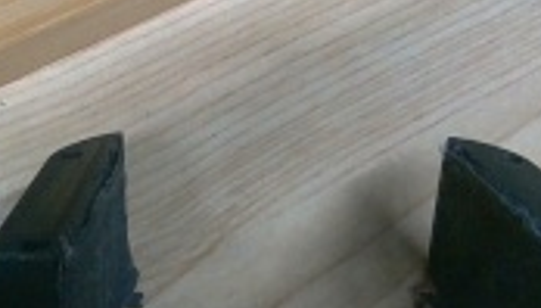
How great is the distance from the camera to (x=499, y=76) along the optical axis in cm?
12.8

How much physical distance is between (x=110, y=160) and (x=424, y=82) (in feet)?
0.210

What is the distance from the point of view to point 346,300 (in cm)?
10.7

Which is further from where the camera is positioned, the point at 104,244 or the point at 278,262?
the point at 278,262

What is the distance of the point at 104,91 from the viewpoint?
0.394 ft

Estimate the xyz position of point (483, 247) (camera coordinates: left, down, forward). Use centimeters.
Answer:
(-2.5, 1.1, 8.3)

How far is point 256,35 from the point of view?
0.420ft

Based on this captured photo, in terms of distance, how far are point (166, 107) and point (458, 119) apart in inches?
2.05

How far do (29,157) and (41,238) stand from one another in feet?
0.166

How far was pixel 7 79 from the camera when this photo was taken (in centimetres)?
11.7

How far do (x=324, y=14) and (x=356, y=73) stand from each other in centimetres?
1.4

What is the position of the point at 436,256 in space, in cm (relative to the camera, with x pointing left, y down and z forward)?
(-2.3, 1.5, 9.8)

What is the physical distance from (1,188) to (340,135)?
2.32 inches

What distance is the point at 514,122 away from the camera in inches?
4.87

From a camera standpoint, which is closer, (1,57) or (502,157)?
(502,157)

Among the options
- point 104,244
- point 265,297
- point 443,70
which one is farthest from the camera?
point 443,70

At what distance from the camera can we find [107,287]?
8.1 centimetres

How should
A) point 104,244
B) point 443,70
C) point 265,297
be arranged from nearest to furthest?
point 104,244 < point 265,297 < point 443,70

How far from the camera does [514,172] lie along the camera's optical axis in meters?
0.085

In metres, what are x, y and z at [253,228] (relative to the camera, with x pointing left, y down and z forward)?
(0.003, 0.012, 0.111)

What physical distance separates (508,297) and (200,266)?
4.8 cm

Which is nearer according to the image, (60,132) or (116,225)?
(116,225)

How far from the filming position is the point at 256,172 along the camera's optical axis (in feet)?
0.379
